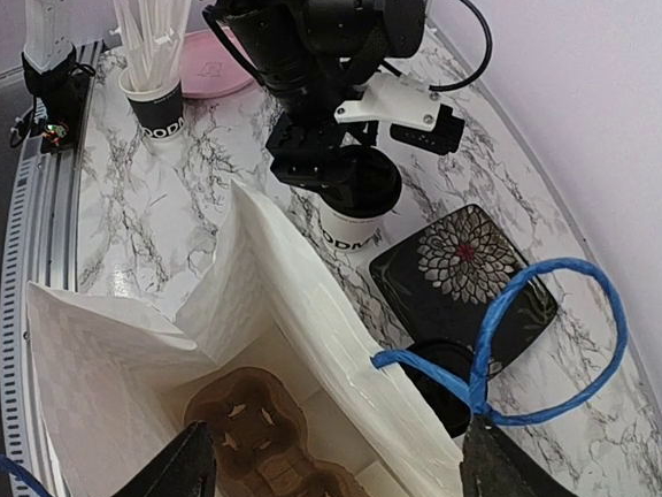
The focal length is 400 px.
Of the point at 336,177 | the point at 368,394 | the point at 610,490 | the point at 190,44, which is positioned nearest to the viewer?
the point at 368,394

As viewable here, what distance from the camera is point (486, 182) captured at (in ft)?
1.86

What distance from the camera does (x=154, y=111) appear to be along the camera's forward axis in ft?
1.57

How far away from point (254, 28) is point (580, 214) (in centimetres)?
57.0

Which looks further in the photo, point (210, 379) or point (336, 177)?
point (210, 379)

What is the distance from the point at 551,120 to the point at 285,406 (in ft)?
1.93

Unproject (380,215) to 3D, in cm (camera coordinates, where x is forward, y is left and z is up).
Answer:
(39.4, -5.0, 3.3)

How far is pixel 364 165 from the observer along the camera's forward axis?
0.40 metres

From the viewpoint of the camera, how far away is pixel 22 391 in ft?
1.16

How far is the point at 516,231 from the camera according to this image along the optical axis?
530 mm

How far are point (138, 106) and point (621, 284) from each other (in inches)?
29.35

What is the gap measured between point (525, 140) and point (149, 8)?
62.5cm

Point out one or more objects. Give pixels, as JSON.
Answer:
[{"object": "bag", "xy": [264, 268]}]

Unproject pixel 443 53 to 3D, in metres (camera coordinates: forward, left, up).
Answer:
(0.717, -0.227, 0.395)

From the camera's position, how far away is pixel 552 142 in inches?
22.83

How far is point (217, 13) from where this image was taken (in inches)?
8.50

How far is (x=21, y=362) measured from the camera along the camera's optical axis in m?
0.37

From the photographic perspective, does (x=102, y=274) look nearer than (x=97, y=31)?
Yes
